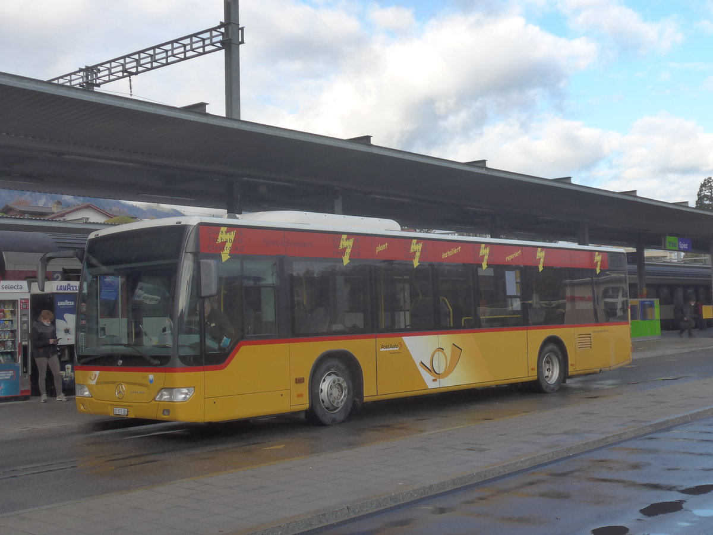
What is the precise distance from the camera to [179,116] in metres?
15.5

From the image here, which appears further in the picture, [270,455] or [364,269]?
[364,269]

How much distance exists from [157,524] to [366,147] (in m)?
14.3

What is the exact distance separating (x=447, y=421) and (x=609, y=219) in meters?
24.2

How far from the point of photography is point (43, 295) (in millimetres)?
16047

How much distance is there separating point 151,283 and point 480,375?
650 centimetres

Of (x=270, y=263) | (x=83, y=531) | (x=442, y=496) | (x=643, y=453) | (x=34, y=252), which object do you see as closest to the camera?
(x=83, y=531)

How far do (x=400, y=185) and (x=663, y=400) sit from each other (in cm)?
1217

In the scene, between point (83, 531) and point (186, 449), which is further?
point (186, 449)

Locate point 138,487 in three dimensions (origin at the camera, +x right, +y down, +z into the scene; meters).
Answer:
(-2.04, 2.06, 7.46)

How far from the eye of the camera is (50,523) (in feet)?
19.1

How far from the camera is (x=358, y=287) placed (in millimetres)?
12234

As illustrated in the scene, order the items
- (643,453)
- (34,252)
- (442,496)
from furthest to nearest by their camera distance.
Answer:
(34,252) > (643,453) > (442,496)

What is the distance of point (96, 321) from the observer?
10.8m

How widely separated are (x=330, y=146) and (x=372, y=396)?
7986 mm

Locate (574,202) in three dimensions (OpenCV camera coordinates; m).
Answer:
(7.95, -2.37, 29.12)

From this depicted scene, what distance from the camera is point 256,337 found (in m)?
10.7

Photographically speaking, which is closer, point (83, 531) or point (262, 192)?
point (83, 531)

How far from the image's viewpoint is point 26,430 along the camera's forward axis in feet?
38.5

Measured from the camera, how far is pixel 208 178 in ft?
70.9

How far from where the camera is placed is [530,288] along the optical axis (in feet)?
51.1

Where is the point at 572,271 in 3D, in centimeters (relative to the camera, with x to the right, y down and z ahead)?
(452, 8, 1670)

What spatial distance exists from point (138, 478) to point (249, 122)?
398 inches
